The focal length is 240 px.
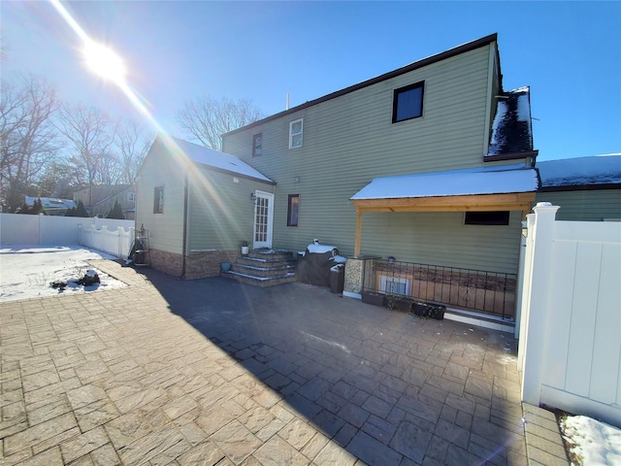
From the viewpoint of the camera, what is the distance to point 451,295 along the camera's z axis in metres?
6.71

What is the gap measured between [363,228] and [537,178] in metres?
4.33

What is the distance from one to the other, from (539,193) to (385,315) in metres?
5.37

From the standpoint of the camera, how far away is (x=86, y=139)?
2403cm

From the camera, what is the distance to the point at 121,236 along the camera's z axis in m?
11.4

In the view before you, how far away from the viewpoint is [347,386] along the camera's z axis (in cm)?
273

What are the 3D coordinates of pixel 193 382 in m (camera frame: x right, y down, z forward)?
(-1.30, 1.66, 2.67)

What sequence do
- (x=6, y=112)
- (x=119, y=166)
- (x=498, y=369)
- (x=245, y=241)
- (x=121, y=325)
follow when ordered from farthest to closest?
(x=119, y=166)
(x=6, y=112)
(x=245, y=241)
(x=121, y=325)
(x=498, y=369)

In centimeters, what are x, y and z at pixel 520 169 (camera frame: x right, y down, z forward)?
(486, -147, 556)

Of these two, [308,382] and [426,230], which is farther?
[426,230]

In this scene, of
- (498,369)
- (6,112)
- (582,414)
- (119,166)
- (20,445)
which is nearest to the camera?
(20,445)

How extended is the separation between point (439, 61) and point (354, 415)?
8.48 meters

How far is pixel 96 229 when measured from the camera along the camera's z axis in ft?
48.0

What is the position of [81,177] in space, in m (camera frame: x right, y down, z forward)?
(-24.82, -6.06, 26.11)

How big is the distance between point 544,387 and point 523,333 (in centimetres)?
83

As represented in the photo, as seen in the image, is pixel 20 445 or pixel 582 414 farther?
pixel 582 414

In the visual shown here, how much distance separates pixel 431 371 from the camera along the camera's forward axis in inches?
123

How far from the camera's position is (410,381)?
2893mm

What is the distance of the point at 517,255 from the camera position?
19.1ft

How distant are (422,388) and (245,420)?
196 centimetres

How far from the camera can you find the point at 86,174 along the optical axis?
25828mm

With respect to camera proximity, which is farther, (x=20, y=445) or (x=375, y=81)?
(x=375, y=81)

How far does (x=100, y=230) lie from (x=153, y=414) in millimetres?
15648
